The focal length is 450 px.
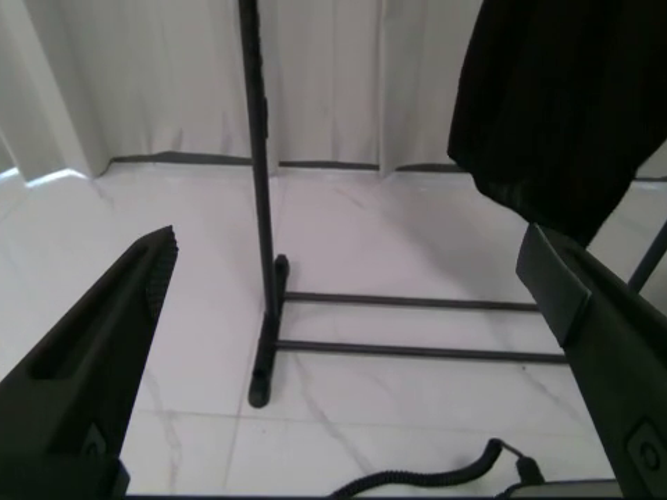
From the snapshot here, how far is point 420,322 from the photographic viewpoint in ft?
3.394

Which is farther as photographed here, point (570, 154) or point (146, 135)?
point (146, 135)

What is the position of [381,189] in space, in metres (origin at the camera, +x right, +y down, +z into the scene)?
(0.150, -0.190, 1.447)

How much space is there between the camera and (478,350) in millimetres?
969

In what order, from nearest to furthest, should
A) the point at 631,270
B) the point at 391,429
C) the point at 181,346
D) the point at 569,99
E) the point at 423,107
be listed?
the point at 569,99 → the point at 391,429 → the point at 181,346 → the point at 631,270 → the point at 423,107

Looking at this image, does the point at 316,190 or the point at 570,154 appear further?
the point at 316,190

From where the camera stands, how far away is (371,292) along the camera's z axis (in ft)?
3.626

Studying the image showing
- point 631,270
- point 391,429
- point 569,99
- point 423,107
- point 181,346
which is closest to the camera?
point 569,99

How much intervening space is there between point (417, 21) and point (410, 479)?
1.162 m

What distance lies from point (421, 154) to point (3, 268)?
1.252 meters

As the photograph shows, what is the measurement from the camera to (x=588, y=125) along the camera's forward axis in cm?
64.5

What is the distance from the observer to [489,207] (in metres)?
1.390

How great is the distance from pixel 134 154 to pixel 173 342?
82.1 cm

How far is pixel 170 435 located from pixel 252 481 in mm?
175

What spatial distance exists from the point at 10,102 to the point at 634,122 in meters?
1.474

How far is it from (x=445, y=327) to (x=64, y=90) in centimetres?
121.7

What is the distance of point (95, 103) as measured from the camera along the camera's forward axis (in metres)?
1.373

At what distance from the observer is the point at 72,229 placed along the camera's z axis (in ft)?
4.030

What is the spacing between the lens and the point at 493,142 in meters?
0.783

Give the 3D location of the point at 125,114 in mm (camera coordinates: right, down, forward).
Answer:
(-671, -437, 1433)

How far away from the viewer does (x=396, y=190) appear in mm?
1443

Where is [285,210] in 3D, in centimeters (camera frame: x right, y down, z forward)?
(-14.3, -11.6, 134.3)

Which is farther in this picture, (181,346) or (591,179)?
(181,346)
